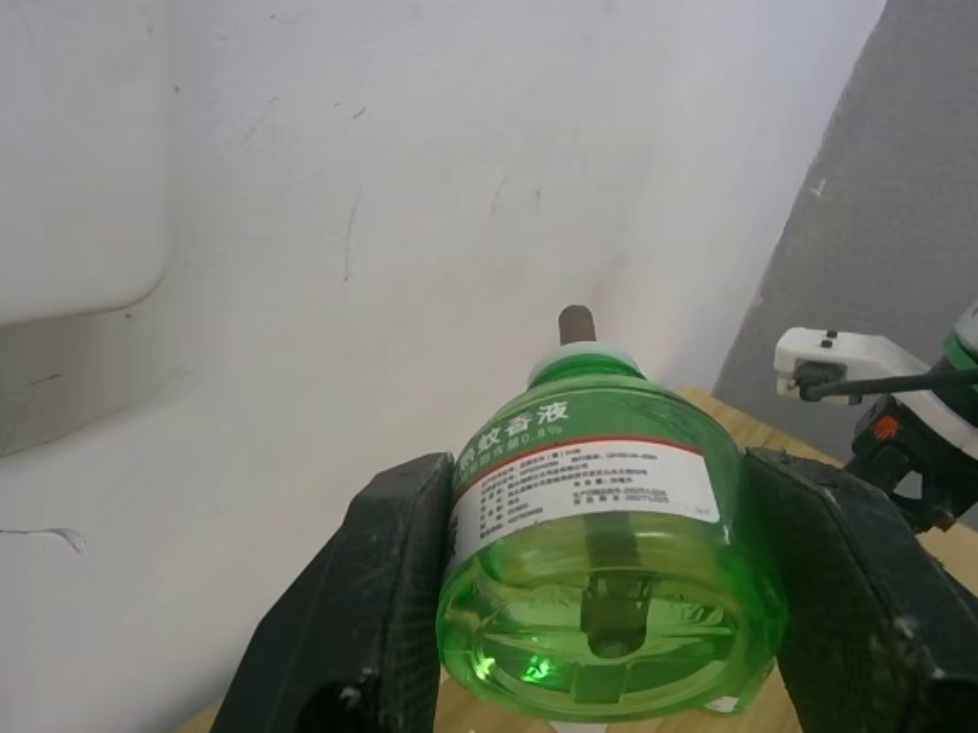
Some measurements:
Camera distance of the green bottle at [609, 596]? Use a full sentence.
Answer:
In this image, the depth of the green bottle at [609, 596] is roughly 7.6cm.
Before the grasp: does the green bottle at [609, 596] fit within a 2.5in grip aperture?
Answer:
yes
